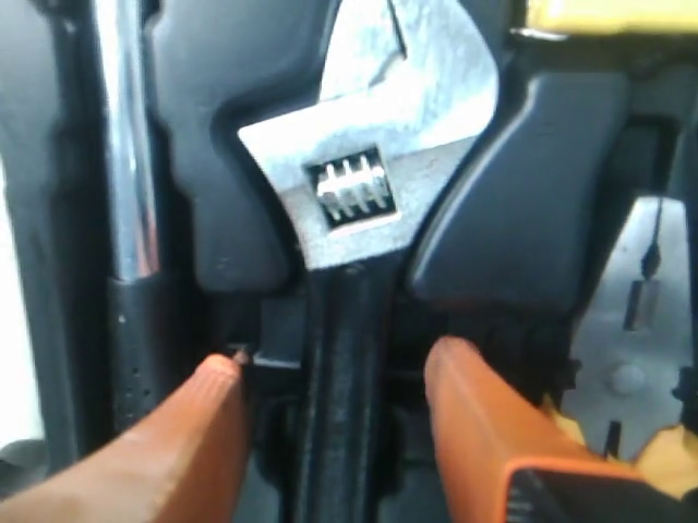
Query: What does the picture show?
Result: Two orange gripper fingers are positioned over a black molded tool case holding an adjustable wrench, pliers and other tools.
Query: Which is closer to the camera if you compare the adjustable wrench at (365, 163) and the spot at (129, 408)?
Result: adjustable wrench at (365, 163)
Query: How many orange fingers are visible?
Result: Two.
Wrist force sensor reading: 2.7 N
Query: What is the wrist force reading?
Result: 2.7 N
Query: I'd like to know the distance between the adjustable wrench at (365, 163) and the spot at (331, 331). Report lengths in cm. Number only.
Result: 4
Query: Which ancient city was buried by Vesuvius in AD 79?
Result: Pompeii.
